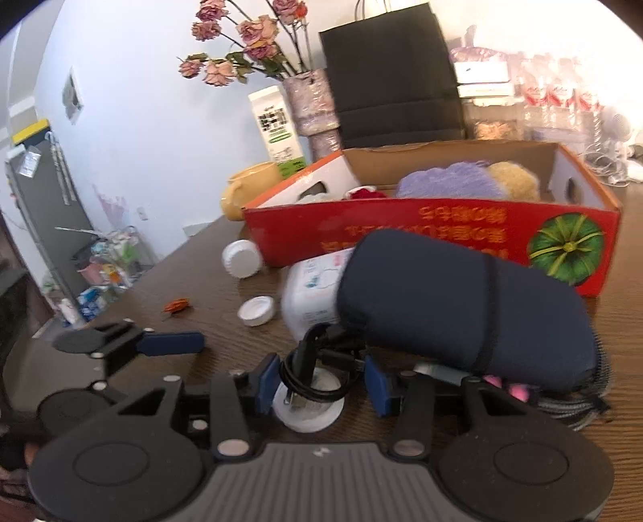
Okay, the cardboard box at pixel <566, 234> versus the white cap at pixel <242, 258>: which one's closer to the camera? Tell me briefly.
The cardboard box is closer to the camera.
Give an estimate of the distance between the cardboard box at pixel <566, 234> and the white cap at pixel <242, 258>. Give it in cm. Tell me briefly.
I get 29.0 centimetres.
Am I right that the white cap at pixel <242, 258> is wider than 10 centimetres?
no
Camera distance of the dark pouch, in cm? Tell me briefly.
Roughly 11.5 centimetres from the viewpoint.
